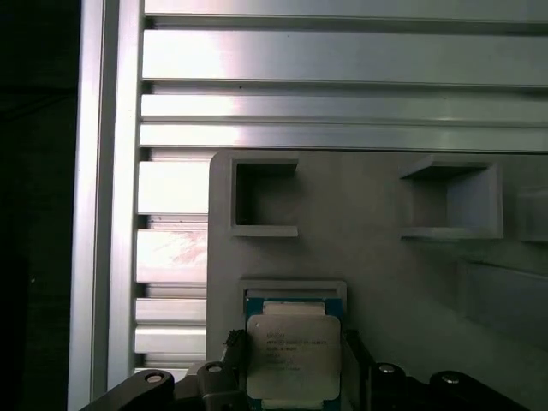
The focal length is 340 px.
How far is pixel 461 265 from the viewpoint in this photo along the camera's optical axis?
0.618 feet

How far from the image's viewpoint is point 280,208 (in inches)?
7.57

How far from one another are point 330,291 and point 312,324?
2.5 cm

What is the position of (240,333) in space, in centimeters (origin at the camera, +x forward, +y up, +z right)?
(15.5, -5.7, -1.5)

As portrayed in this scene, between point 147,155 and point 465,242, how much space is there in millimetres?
191

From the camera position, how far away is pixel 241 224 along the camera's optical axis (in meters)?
0.167

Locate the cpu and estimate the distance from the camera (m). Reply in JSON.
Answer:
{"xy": [291, 360], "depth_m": 0.154}

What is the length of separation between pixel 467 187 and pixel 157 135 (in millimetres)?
173

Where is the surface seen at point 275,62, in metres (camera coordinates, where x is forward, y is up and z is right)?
(0.201, 0.088, 0.001)

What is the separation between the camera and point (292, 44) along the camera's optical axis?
0.661ft

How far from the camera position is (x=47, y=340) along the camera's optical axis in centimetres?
102.0

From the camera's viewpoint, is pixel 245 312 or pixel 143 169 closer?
pixel 245 312

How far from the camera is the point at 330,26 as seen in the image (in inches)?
8.02

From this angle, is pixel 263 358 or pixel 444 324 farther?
pixel 444 324

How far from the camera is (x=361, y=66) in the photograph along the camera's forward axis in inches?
7.93

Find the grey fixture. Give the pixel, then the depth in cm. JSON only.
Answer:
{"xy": [367, 256], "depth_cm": 19.0}

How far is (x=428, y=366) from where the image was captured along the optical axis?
0.617 ft

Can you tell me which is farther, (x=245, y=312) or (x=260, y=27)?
(x=260, y=27)

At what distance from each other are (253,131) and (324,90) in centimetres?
4.9
